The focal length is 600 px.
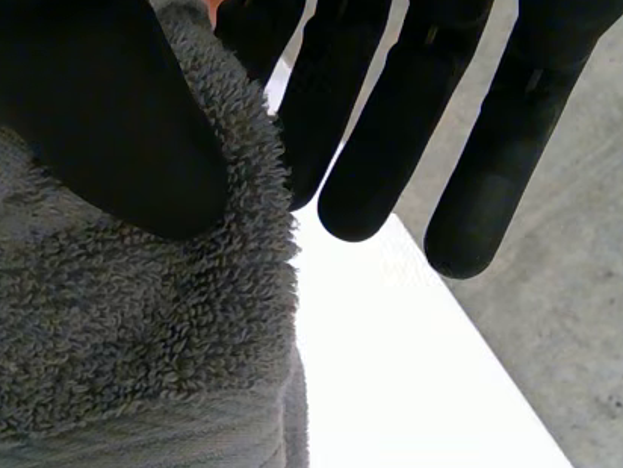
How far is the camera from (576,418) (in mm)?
655

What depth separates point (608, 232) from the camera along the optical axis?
655mm

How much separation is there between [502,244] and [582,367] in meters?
0.162

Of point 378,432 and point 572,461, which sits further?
point 572,461

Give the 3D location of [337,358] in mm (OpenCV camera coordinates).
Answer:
(20, 95, 454)

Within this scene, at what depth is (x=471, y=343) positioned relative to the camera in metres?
0.664

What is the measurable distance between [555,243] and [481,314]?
0.119 m

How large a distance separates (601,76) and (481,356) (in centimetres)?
33.4

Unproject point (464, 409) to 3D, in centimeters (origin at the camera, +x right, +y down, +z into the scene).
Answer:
(14.0, 16.1, 54.8)

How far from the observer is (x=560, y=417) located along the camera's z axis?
2.178 feet

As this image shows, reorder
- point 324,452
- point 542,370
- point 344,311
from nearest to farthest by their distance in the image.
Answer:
point 324,452 → point 344,311 → point 542,370

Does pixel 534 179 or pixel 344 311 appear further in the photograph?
pixel 534 179

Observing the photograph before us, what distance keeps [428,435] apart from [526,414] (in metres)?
0.227

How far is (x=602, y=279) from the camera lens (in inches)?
25.76

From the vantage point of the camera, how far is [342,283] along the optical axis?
1.783 feet

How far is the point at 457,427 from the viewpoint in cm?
51.3

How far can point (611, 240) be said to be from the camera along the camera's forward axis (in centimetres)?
65.3

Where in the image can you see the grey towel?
(27, 400)
